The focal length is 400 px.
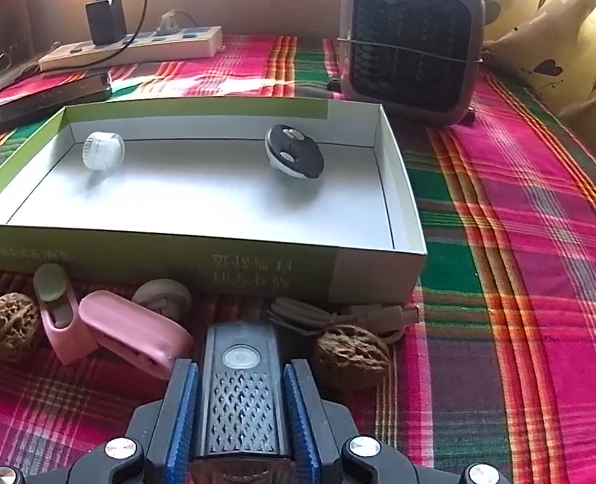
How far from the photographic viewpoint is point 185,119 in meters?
0.273

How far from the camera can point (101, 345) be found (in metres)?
0.146

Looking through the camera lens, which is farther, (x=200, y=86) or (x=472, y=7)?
(x=200, y=86)

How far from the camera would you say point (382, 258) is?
0.157 m

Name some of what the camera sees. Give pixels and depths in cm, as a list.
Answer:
- black ribbed rectangular bike light (241, 394): 10.8 cm
- shallow green-and-white cardboard box (175, 255): 16.3 cm

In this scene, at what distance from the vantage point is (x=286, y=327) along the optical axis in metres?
0.169

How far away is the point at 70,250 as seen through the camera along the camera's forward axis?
0.165 meters

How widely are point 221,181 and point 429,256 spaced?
0.132 m

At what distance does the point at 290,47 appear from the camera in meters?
0.488

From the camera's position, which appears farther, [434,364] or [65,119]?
[65,119]

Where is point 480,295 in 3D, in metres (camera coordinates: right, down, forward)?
(0.096, 0.026, 0.192)

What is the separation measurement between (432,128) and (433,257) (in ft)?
0.529

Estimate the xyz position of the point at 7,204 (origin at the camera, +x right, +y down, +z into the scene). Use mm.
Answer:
(-185, -28, 208)

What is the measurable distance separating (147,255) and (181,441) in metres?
0.100

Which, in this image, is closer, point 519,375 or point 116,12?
point 519,375

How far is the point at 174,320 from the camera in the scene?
0.153 m

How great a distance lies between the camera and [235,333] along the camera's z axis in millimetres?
128

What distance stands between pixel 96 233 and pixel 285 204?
11.0 cm
